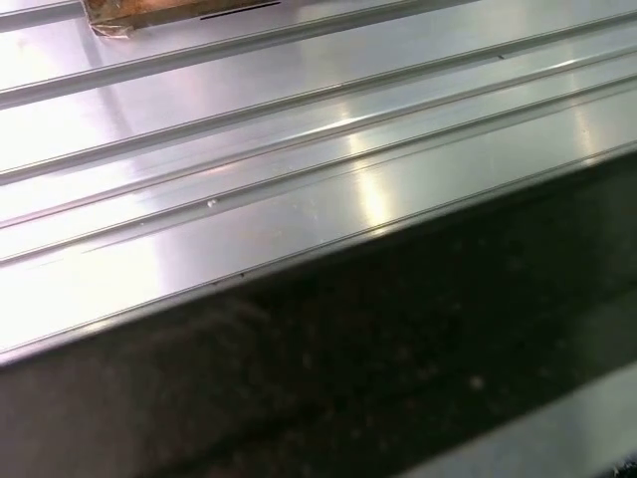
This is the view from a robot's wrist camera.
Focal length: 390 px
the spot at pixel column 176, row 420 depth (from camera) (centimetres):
16
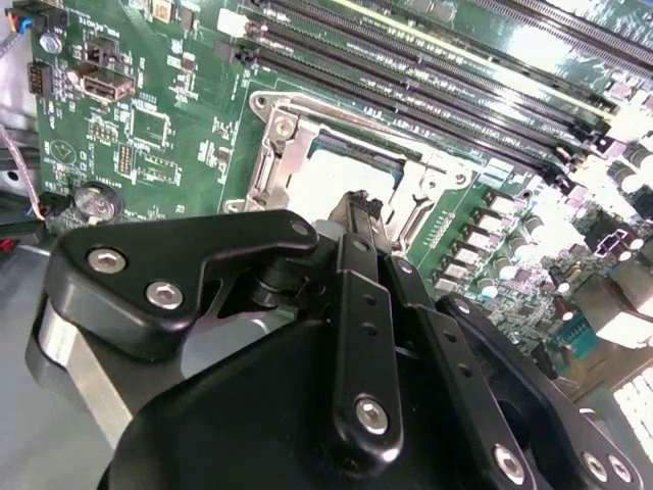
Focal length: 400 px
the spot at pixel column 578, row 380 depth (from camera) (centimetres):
22
